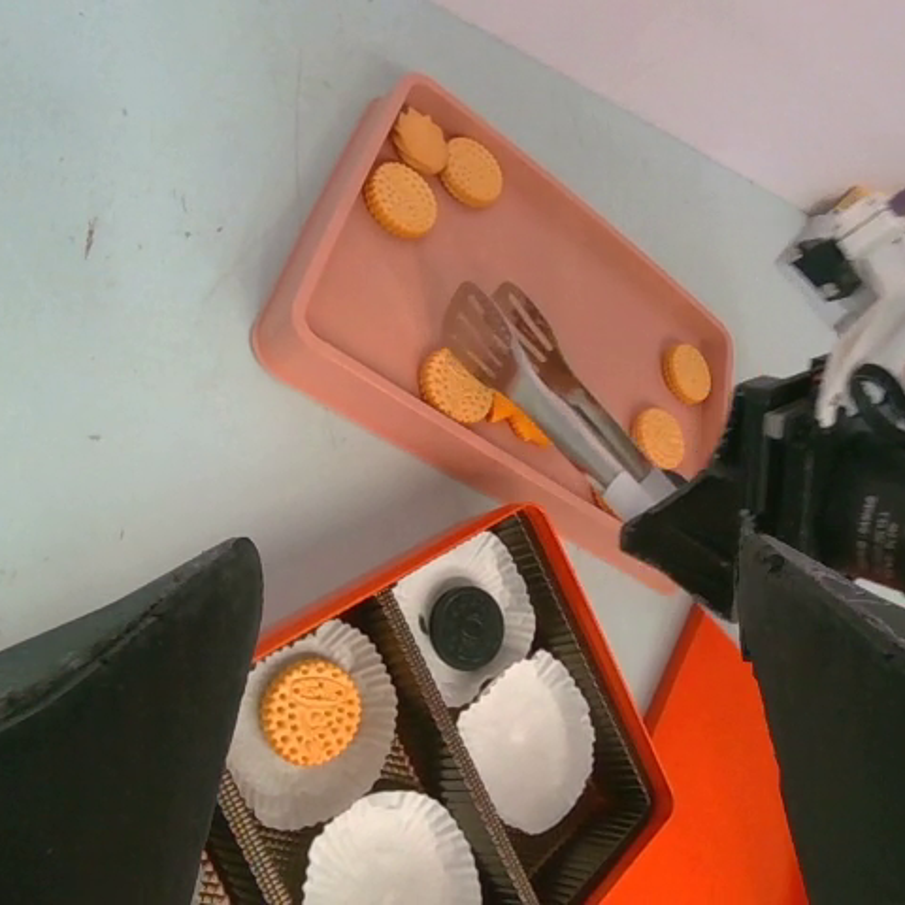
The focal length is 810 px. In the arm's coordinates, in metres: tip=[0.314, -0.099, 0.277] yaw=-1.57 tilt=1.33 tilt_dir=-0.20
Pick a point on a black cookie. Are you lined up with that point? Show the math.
Black cookie: at (464, 613)
Going straight down, the gripper lands at: (111, 681)
Error right in the picture ≈ 0.174 m
Error up in the picture ≈ 0.047 m
Picture right, in the arm's axes = (cos(yaw), sin(yaw)) = (cos(-1.57), sin(-1.57)) = (0.001, -1.000)
Picture up, in the arm's axes = (-sin(yaw), cos(yaw)) = (1.000, 0.001)
Move = error right * picture right + error up * picture up = 0.174 * (0.001, -1.000) + 0.047 * (1.000, 0.001) = (0.047, -0.174) m
Goal = tip + move = (0.314, -0.099) + (0.047, -0.174) = (0.361, -0.273) m
Distance to move = sqrt(0.047^2 + (-0.174)^2) = 0.180 m
Lined up (within 0.02 m)? 0.180 >= 0.02, so no
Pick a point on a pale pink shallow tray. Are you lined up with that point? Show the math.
Pale pink shallow tray: at (349, 325)
Going straight down, the gripper lands at: (111, 681)
Error right in the picture ≈ 0.089 m
Error up in the picture ≈ 0.200 m
Picture right, in the arm's axes = (cos(yaw), sin(yaw)) = (cos(-1.57), sin(-1.57)) = (0.001, -1.000)
Picture up, in the arm's axes = (-sin(yaw), cos(yaw)) = (1.000, 0.001)
Move = error right * picture right + error up * picture up = 0.089 * (0.001, -1.000) + 0.200 * (1.000, 0.001) = (0.200, -0.089) m
Goal = tip + move = (0.314, -0.099) + (0.200, -0.089) = (0.514, -0.188) m
Distance to move = sqrt(0.200^2 + (-0.089)^2) = 0.219 m
Lined up (within 0.02 m)? 0.219 >= 0.02, so no
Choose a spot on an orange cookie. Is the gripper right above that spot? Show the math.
Orange cookie: at (470, 178)
Going straight down, the gripper lands at: (111, 681)
Error right in the picture ≈ 0.158 m
Error up in the picture ≈ 0.328 m
Picture right, in the arm's axes = (cos(yaw), sin(yaw)) = (cos(-1.57), sin(-1.57)) = (0.001, -1.000)
Picture up, in the arm's axes = (-sin(yaw), cos(yaw)) = (1.000, 0.001)
Move = error right * picture right + error up * picture up = 0.158 * (0.001, -1.000) + 0.328 * (1.000, 0.001) = (0.328, -0.158) m
Goal = tip + move = (0.314, -0.099) + (0.328, -0.158) = (0.642, -0.257) m
Distance to move = sqrt(0.328^2 + (-0.158)^2) = 0.364 m
Lined up (within 0.02 m)? 0.364 >= 0.02, so no
